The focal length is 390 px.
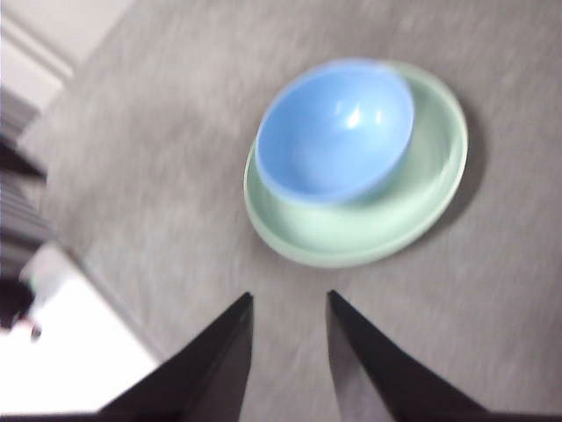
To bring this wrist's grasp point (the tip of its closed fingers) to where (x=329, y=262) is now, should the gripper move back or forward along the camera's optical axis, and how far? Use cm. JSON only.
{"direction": "forward", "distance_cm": 20.6}

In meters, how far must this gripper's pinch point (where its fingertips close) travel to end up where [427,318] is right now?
0.200

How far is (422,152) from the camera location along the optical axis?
0.343 meters

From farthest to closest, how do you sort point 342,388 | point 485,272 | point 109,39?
1. point 109,39
2. point 485,272
3. point 342,388

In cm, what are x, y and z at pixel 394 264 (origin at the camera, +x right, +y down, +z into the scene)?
(8.5, 4.3, 31.6)

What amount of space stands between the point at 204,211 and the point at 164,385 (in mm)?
361

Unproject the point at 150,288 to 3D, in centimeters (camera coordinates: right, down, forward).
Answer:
(-14.4, 8.3, 41.6)

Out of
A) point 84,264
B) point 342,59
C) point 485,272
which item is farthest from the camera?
point 84,264

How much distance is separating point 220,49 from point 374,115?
0.269 meters

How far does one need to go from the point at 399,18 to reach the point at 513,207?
0.238 metres

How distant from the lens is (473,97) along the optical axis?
1.125ft

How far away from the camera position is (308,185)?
0.360 m

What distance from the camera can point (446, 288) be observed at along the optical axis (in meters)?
0.291

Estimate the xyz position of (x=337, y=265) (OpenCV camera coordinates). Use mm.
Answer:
(42, 47, 338)

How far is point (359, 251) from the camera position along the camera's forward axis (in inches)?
12.58

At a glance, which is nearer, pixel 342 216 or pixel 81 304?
pixel 342 216

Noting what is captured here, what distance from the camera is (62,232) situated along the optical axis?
1.700ft

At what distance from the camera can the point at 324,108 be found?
374 millimetres

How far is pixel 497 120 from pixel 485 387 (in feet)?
0.668

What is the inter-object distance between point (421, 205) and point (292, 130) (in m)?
0.139

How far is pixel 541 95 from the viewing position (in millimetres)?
317

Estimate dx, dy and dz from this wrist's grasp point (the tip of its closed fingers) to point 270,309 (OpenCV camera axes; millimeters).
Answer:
(-17, 58, 226)

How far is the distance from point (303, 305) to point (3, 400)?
1.238ft

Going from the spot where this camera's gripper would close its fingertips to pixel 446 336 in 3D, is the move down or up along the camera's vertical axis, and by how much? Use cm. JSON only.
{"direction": "down", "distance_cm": 5.9}

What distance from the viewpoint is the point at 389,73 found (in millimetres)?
313

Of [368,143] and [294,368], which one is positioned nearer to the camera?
[294,368]

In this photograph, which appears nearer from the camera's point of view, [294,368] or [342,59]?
[294,368]
